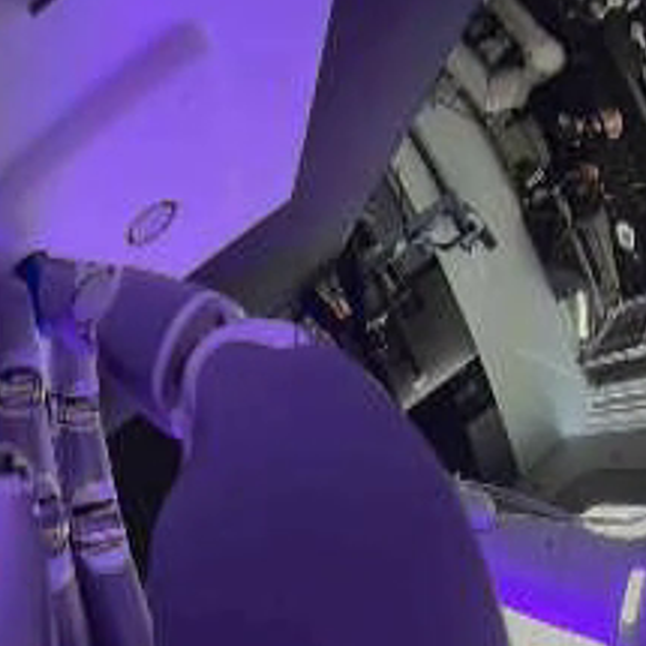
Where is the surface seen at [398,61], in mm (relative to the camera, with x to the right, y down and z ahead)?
(46, -109, 210)

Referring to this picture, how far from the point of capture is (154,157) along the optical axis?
0.123 m

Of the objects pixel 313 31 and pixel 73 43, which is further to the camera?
pixel 313 31

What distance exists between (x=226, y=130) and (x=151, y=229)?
0.147 ft

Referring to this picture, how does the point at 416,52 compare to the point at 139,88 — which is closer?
the point at 139,88

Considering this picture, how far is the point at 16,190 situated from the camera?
0.269 ft

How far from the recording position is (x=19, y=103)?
0.220 ft

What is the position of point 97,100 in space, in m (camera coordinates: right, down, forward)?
(-0.050, -0.047, 0.085)

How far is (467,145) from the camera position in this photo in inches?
114.85

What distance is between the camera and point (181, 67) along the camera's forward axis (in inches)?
4.03

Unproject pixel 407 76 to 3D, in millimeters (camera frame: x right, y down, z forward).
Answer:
(56, -115, 236)

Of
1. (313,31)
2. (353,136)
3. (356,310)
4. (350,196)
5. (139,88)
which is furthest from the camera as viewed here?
(356,310)

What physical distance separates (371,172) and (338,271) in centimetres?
29.8

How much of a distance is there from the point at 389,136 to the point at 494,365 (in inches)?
119.87

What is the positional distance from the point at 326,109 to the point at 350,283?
44.6 cm

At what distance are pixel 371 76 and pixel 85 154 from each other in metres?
0.153

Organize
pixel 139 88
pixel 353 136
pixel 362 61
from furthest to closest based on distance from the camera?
pixel 353 136 > pixel 362 61 > pixel 139 88

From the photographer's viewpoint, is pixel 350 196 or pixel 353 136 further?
pixel 350 196

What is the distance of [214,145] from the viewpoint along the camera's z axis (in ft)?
0.483

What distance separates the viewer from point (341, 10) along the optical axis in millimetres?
139

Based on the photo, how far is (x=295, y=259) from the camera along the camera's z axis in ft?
1.483

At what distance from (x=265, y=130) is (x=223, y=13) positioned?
70 millimetres

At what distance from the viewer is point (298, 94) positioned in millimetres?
165
